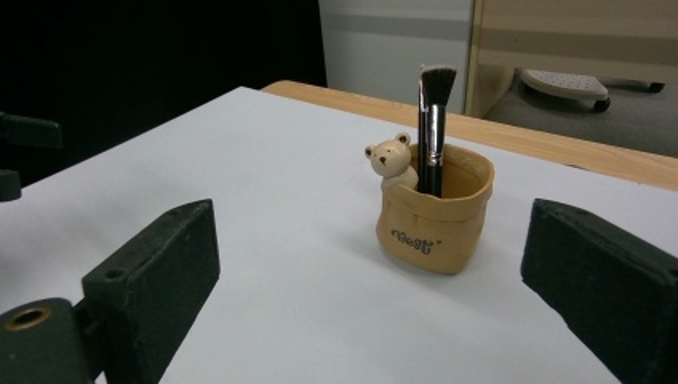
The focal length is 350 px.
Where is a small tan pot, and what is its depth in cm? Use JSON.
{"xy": [429, 228], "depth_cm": 23.9}
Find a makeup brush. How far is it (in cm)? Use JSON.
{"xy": [438, 76], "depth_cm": 25.8}
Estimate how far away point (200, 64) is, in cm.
136.1
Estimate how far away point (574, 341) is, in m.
0.22
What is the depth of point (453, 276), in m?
0.27
